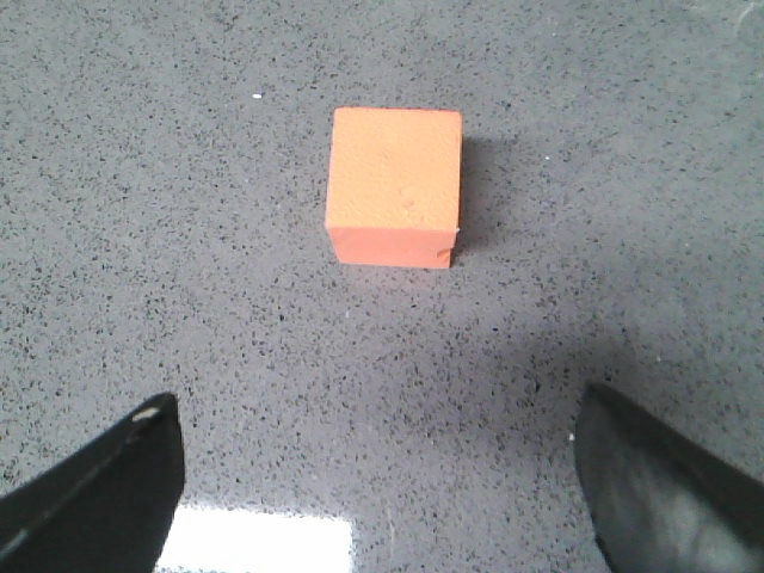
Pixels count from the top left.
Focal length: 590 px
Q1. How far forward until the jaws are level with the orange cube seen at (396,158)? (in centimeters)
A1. 17.4

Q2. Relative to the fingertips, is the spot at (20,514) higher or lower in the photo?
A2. lower

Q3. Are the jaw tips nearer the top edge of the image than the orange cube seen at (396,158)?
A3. no

